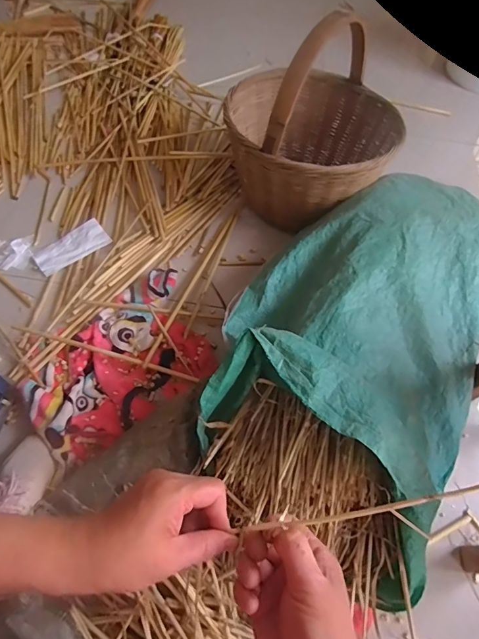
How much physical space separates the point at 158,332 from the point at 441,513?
659 millimetres

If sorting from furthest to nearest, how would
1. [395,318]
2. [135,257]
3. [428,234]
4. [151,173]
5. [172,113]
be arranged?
1. [172,113]
2. [151,173]
3. [135,257]
4. [428,234]
5. [395,318]

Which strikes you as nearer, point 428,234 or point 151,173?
point 428,234

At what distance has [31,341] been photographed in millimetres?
830

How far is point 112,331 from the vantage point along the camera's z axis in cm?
83.3

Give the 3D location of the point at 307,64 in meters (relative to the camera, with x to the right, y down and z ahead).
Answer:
(0.126, -0.472, 0.726)

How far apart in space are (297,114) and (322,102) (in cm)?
7.7

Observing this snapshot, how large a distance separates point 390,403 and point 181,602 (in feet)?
1.270

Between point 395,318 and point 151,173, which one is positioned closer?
point 395,318

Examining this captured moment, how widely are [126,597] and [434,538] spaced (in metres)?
0.547

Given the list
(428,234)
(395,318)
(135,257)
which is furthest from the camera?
(135,257)

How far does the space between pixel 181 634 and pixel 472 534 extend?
1.792 feet

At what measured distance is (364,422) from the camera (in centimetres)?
51.0

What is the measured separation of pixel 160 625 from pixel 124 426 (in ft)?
1.040

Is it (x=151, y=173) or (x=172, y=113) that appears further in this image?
(x=172, y=113)

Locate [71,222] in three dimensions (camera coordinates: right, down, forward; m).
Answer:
(-0.433, -0.249, 1.011)

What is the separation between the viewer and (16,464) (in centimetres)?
67.3

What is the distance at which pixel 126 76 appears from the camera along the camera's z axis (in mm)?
1306

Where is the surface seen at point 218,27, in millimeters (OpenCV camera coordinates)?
(-97, -1321, 1779)

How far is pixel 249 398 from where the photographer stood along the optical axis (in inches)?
25.51

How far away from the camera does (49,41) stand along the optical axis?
4.682ft

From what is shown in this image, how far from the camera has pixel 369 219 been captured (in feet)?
2.636

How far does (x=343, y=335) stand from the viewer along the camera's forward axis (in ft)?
2.085
